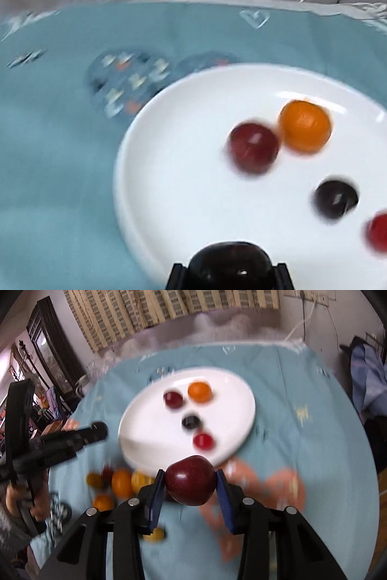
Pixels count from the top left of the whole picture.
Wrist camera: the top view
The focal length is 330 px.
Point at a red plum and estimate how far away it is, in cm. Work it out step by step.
Position in the image: (253, 148)
Edges: (240, 172), (263, 125)
Apparent span = √((263 − 240)² + (172 − 125)²) = 52 px
Actual span ≈ 3.9 cm
Depth = focal length × actual span ÷ apparent span = 330 × 3.9 ÷ 52 = 24.8 cm
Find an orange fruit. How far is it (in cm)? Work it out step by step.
Position in the image: (304, 124)
Edges: (279, 117), (329, 137)
Apparent span = √((329 − 279)² + (137 − 117)²) = 54 px
Actual span ≈ 4.5 cm
Depth = focal length × actual span ÷ apparent span = 330 × 4.5 ÷ 54 = 27.5 cm
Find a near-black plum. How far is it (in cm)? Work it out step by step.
Position in the image: (335, 197)
Edges: (319, 214), (349, 184)
Apparent span = √((349 − 319)² + (214 − 184)²) = 42 px
Actual span ≈ 3.1 cm
Depth = focal length × actual span ÷ apparent span = 330 × 3.1 ÷ 42 = 24.4 cm
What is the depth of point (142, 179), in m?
0.226
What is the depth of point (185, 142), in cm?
26.5
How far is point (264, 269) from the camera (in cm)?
11.2
